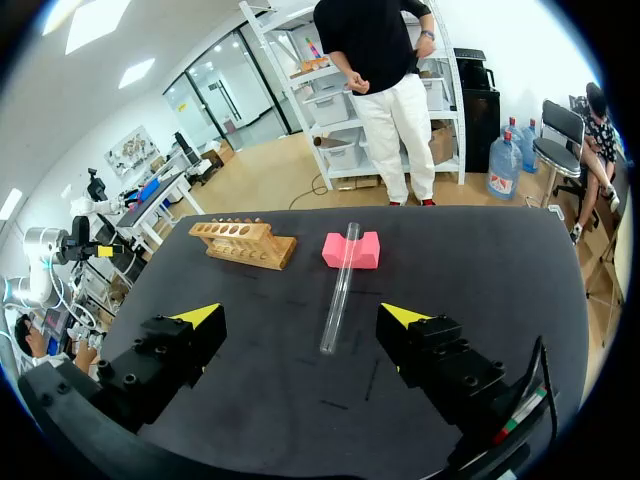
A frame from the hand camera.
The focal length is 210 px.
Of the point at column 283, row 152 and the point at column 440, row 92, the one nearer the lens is the point at column 440, row 92.
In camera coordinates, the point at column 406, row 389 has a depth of 17.2 centimetres.
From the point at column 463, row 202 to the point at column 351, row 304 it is 139.9 centimetres.
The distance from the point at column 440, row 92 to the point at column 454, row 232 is 122.0 centimetres.
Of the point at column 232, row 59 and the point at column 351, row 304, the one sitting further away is the point at column 232, row 59.
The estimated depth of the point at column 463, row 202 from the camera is 117.3 centimetres.
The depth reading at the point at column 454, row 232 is 28.7 centimetres.
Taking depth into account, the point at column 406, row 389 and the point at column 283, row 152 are 313.9 centimetres apart.
